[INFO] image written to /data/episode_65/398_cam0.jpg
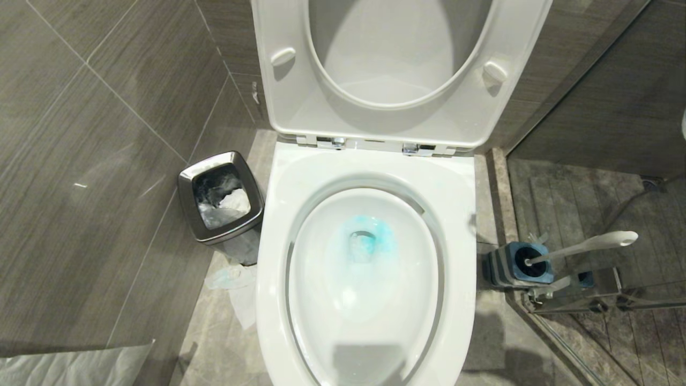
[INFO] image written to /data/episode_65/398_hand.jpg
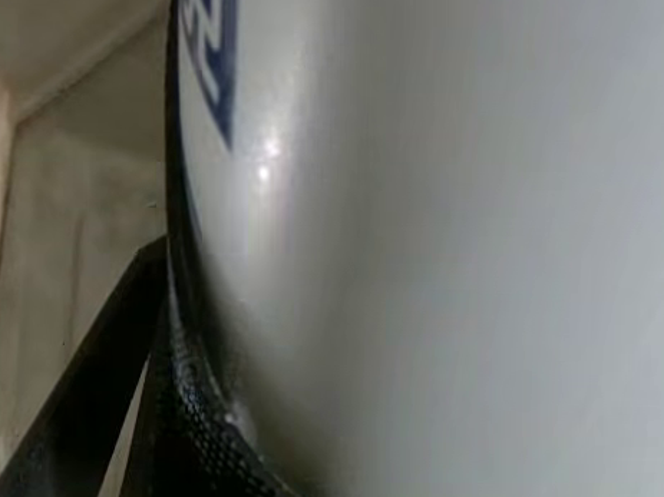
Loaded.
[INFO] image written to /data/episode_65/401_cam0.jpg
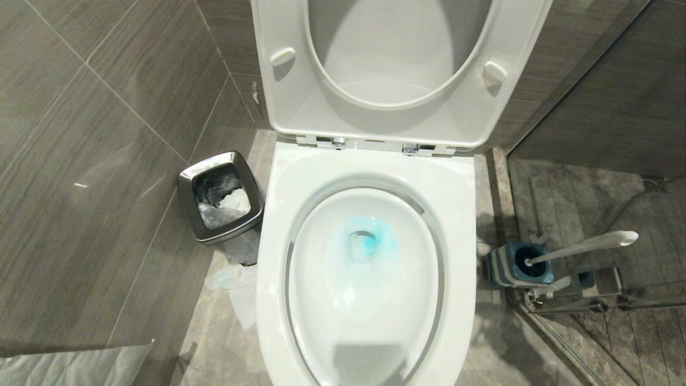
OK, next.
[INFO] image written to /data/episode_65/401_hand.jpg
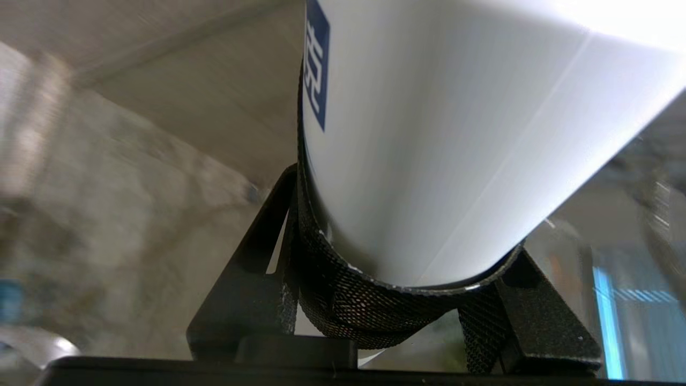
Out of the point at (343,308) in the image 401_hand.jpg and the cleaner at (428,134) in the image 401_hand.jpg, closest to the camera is the cleaner at (428,134) in the image 401_hand.jpg.
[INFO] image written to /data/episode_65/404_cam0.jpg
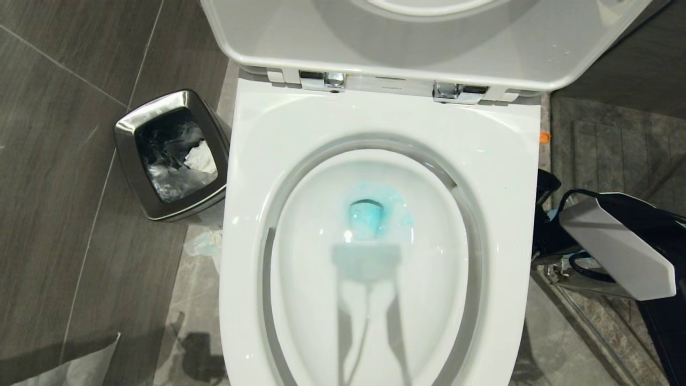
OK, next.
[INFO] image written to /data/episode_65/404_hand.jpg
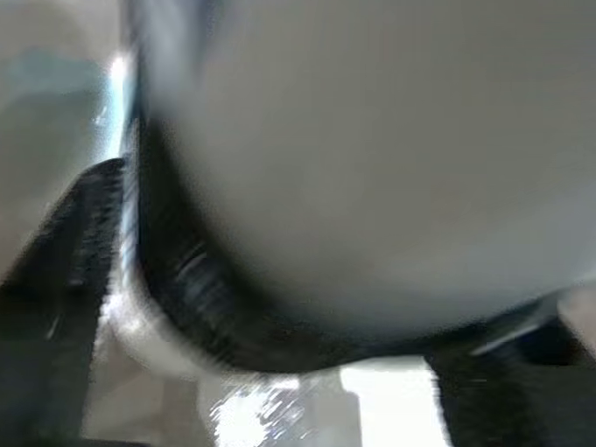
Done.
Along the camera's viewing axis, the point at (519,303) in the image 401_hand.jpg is 7 cm out.
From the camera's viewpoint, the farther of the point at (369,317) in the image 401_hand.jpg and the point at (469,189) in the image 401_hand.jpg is the point at (369,317) in the image 401_hand.jpg.
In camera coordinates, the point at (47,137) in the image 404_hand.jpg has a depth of 24 cm.
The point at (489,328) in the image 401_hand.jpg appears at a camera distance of 8 cm.
